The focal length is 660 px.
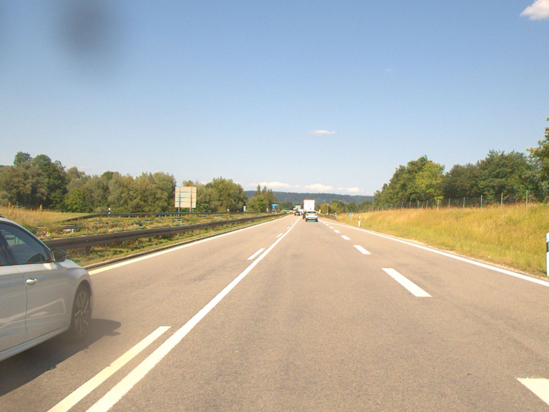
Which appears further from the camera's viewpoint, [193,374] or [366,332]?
[366,332]

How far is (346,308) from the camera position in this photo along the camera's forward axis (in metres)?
10.3

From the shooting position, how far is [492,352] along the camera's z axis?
7.02 m

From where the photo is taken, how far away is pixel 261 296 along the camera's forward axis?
460 inches

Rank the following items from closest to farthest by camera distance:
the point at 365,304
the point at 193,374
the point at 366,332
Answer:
the point at 193,374, the point at 366,332, the point at 365,304

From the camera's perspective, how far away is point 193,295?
39.3 ft

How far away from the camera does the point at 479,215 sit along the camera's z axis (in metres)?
41.7

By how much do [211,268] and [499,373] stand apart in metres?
12.3

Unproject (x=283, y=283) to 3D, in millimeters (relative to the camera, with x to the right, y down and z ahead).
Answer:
(190, 1551, 13892)

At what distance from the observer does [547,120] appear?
39.8 metres

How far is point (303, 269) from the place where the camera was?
17.0 meters

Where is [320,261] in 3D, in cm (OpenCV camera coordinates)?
(140, 160, 1989)

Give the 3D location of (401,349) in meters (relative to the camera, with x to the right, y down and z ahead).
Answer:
(1.42, 1.53, 7.27)

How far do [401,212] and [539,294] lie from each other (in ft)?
206

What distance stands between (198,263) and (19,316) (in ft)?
43.2

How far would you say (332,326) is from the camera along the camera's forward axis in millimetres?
8762

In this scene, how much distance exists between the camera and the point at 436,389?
561 cm

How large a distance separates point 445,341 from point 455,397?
2.45 m

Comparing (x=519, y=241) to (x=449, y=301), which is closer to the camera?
(x=449, y=301)

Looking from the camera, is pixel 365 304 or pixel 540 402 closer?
pixel 540 402

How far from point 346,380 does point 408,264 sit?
13.1 metres

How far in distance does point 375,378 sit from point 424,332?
8.53 feet

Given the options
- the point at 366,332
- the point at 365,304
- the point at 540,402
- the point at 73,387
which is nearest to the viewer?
the point at 540,402
